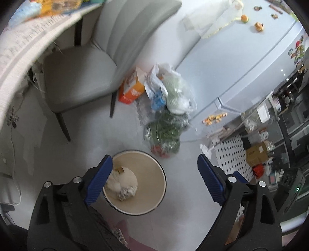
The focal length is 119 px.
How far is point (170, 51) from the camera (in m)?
0.834
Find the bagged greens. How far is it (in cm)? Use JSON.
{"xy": [164, 132], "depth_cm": 80.3}
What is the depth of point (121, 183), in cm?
53.8
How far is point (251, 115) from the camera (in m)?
0.907
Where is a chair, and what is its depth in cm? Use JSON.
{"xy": [81, 77], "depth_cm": 43.2}
